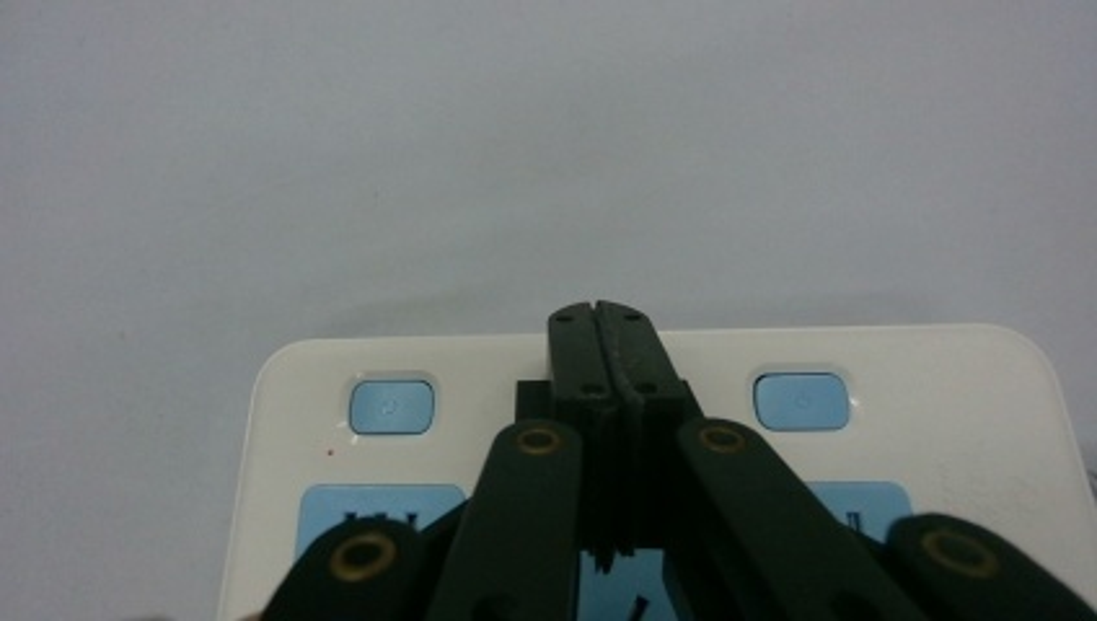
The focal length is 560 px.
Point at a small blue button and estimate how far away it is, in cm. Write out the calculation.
Position in the image: (800, 399)
Endpoints: (756, 402), (847, 402)
Size in the image = 847 − 756 = 91 px
Real size ≈ 1.8 cm
Depth = focal length × real size ÷ size in the image = 560 × 1.8 ÷ 91 = 11.1 cm
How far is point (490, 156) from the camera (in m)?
0.170
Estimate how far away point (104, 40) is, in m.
0.197
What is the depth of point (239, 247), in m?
0.167
